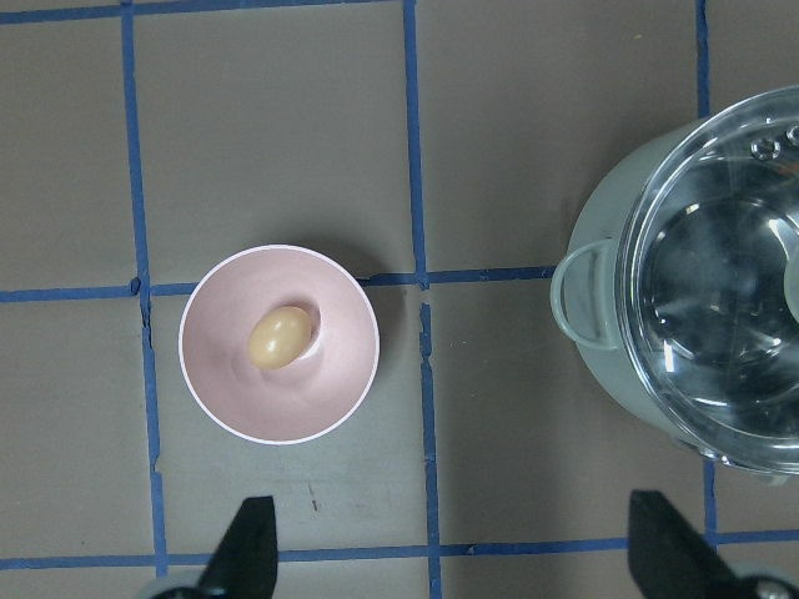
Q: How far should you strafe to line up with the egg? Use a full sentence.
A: The side offset from the fingertips to the egg works out to 0.110 meters to the left.
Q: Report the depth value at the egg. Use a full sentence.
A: Seen from the camera, the egg lies at a depth of 0.457 meters.
